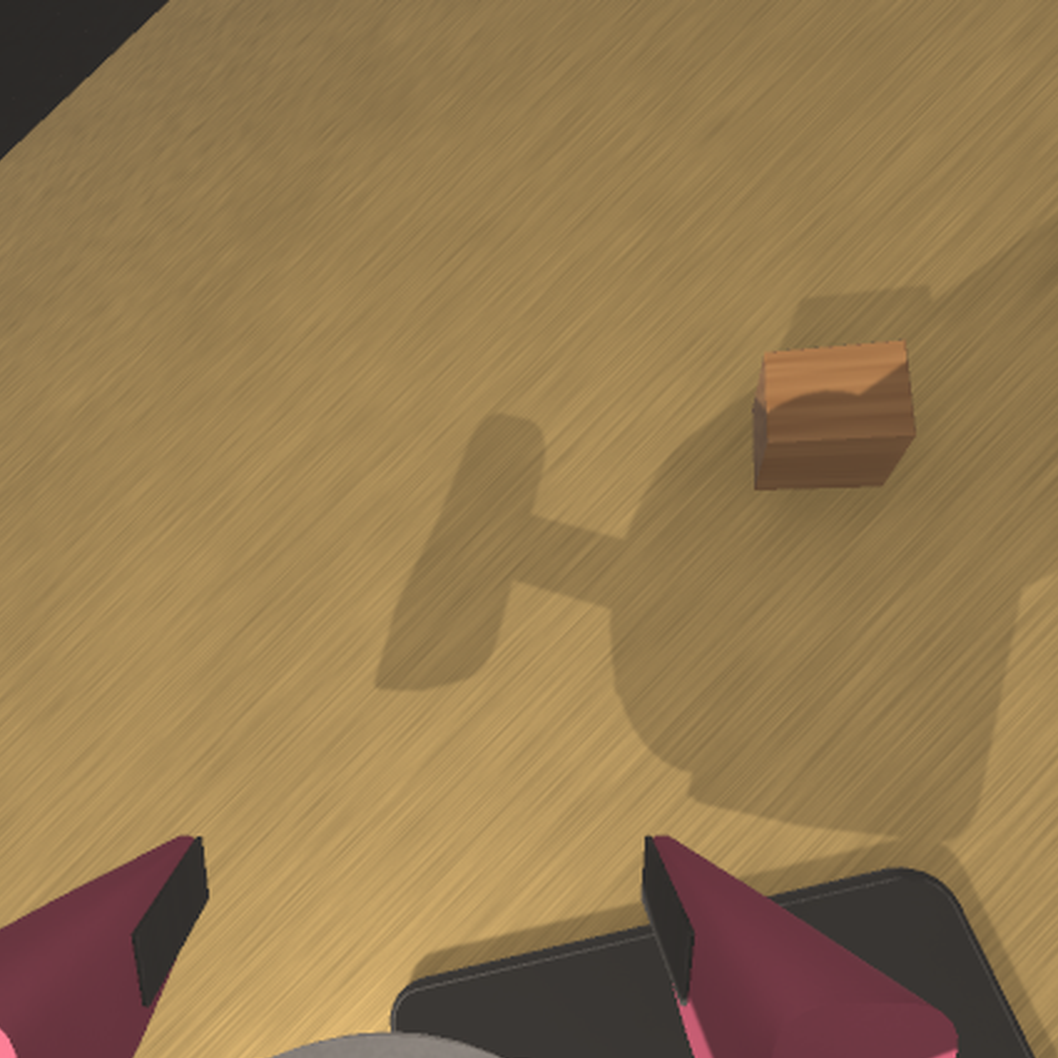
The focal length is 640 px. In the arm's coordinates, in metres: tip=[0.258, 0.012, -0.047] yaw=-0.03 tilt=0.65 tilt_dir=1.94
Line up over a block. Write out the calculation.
Block: pixel (832, 416)
Where the gripper would land if lowered vertically: (472, 856)
Error right in the picture ≈ 0.108 m
Error up in the picture ≈ 0.109 m
Picture right, in the arm's axes = (cos(yaw), sin(yaw)) = (cos(-0.03), sin(-0.03)) = (1.000, -0.030)
Picture up, in the arm's axes = (-sin(yaw), cos(yaw)) = (0.030, 1.000)
Move = error right · picture right + error up · picture up = 0.108 · (1.000, -0.030) + 0.109 · (0.030, 1.000) = (0.111, 0.106) m
Goal = tip + move = (0.258, 0.012) + (0.111, 0.106) = (0.369, 0.118) m
Distance to move = √(0.111² + 0.106²) = 0.153 m
Lined up to begin with (within 0.02 m)? 0.153 ≥ 0.02, so no
